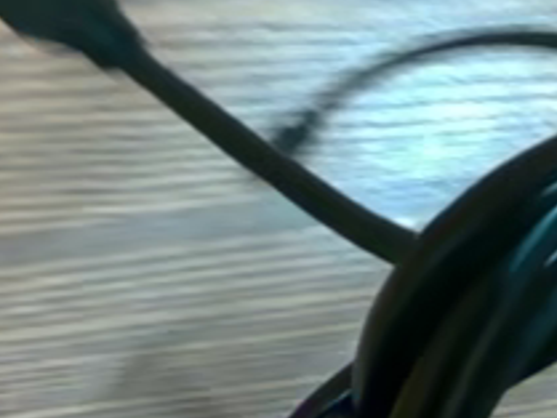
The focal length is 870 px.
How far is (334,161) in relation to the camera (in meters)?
0.263

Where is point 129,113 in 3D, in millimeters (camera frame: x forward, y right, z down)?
(266, -43, -29)

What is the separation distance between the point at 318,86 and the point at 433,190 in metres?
0.047

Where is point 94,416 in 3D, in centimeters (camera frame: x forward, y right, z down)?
(26.1, -5.0, 5.8)

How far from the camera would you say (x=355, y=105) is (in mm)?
264

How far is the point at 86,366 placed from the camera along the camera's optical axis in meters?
0.262

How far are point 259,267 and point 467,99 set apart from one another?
3.19 inches

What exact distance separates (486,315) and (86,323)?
0.189 m

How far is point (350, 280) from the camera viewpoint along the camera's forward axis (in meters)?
0.260

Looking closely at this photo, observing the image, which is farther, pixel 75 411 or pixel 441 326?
pixel 75 411

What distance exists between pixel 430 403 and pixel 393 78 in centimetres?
18.6

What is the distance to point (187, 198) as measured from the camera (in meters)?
0.264

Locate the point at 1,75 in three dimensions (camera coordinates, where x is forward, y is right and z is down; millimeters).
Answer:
(269, -80, -40)

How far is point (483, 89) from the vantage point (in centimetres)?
26.2

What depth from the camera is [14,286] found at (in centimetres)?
26.4

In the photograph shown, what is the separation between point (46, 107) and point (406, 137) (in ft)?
0.349

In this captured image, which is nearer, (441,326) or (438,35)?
(441,326)

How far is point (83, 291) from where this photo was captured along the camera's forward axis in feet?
0.864

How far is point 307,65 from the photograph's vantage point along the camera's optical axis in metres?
0.265

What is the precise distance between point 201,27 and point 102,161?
49 mm

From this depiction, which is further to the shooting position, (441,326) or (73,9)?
(73,9)
